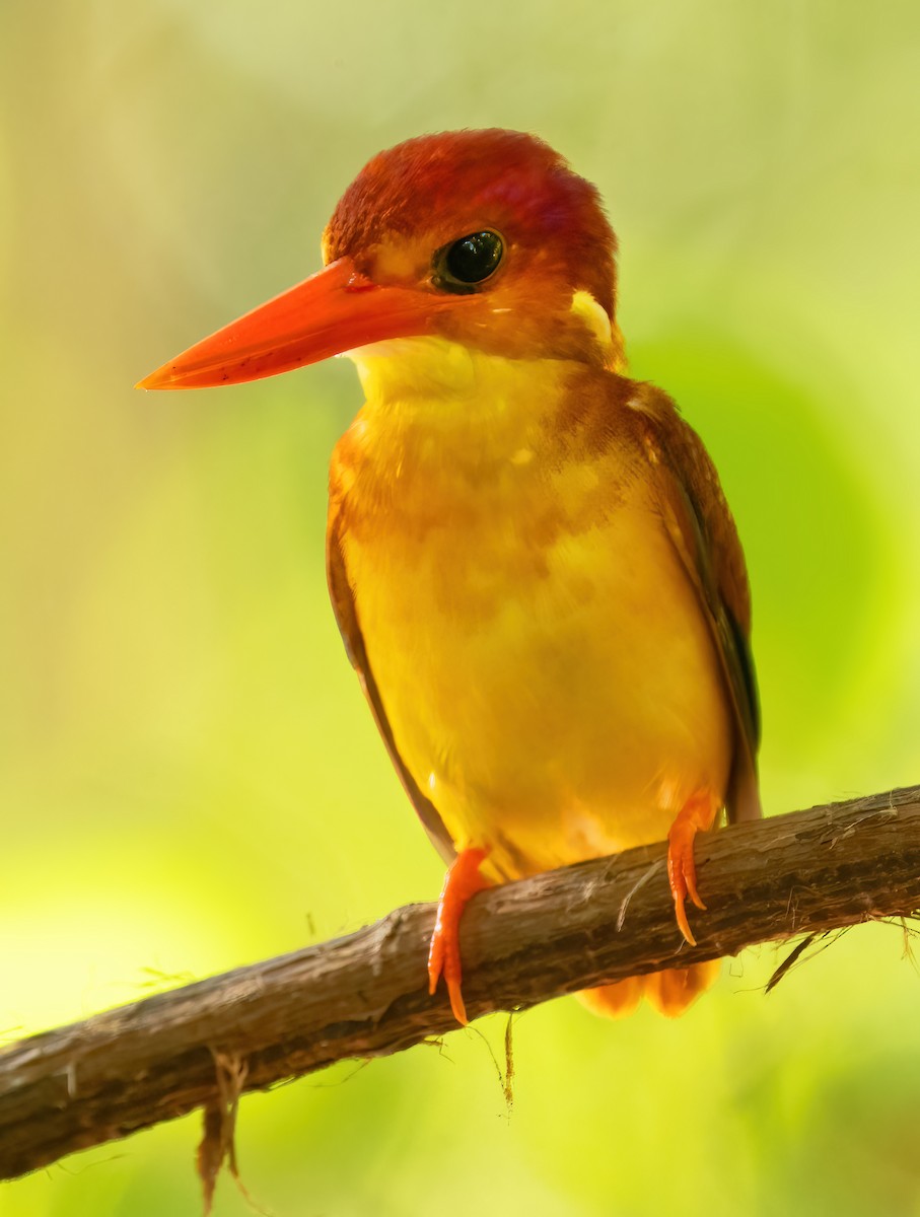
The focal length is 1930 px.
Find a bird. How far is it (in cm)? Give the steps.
Position in the image: (516, 529)
Opposite edges: (407, 140), (662, 1010)
Span in pixels = √((662 − 407)² + (1010 − 140)²) = 907 px
Real span ≈ 8.8 cm
Distance = focal length × real span ÷ span in pixels = 1930 × 8.8 ÷ 907 = 18.7 cm
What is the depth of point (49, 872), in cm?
23.3
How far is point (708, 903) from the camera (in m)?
0.170
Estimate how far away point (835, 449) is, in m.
0.228
